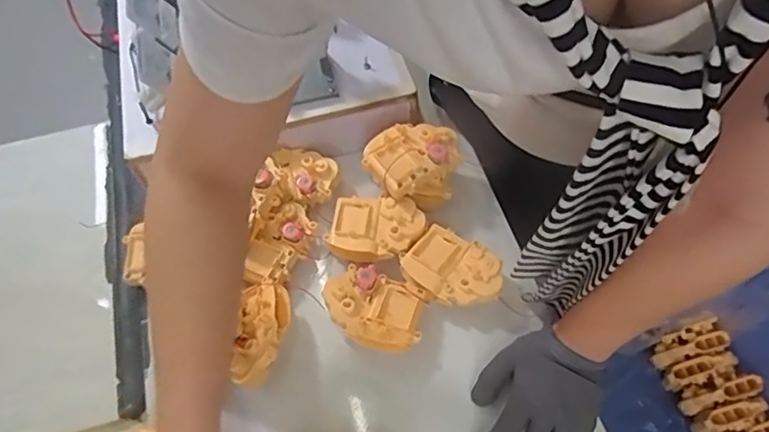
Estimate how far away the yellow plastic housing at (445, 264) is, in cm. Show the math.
Edge pixels: (417, 240), (497, 297)
Real size: about 9.9 cm
Size in pixels = sqrt((497 - 417)^2 + (297 - 240)^2) = 98 px
Focal length: about 530 px
Distance from the camera = focal length * real size / size in pixels = 530 * 9.9 / 98 = 53.5 cm
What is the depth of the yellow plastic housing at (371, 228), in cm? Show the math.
Edge pixels: (330, 228), (427, 228)
Real size: about 10.1 cm
Size in pixels = 427 - 330 = 97 px
Distance from the camera = focal length * real size / size in pixels = 530 * 10.1 / 97 = 55.2 cm
